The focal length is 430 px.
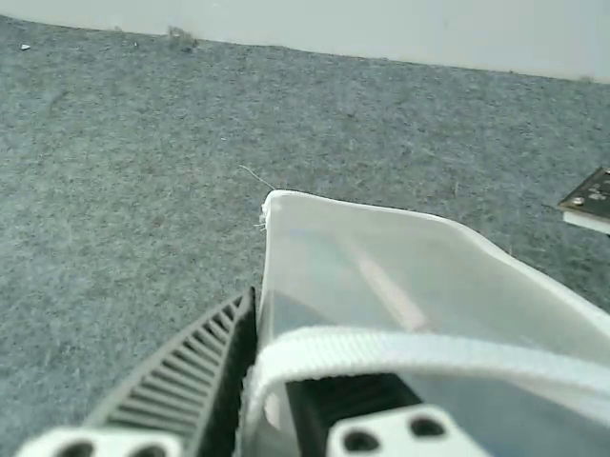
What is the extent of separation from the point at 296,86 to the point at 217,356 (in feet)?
0.921

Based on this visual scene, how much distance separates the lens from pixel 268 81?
1.126ft

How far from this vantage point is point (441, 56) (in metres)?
0.371

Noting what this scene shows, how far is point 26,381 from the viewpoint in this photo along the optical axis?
20.9 cm

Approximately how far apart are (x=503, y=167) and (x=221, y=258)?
7.64 inches

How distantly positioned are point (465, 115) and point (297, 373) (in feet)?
0.913

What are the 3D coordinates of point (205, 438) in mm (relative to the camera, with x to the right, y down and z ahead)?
(-18, 37, 78)

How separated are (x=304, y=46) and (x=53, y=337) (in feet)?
0.985

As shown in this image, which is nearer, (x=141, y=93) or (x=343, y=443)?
(x=343, y=443)

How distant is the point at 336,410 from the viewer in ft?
0.278

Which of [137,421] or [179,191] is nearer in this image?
[137,421]

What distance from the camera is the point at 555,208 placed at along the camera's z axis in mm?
268

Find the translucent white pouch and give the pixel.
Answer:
[429, 276]

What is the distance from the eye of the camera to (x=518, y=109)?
320 mm

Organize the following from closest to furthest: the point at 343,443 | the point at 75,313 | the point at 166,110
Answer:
the point at 343,443 → the point at 75,313 → the point at 166,110

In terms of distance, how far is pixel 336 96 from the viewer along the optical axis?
33.1 centimetres

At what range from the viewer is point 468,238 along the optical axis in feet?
0.762

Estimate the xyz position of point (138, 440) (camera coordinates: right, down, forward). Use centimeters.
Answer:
(-2.6, 3.2, 6.7)
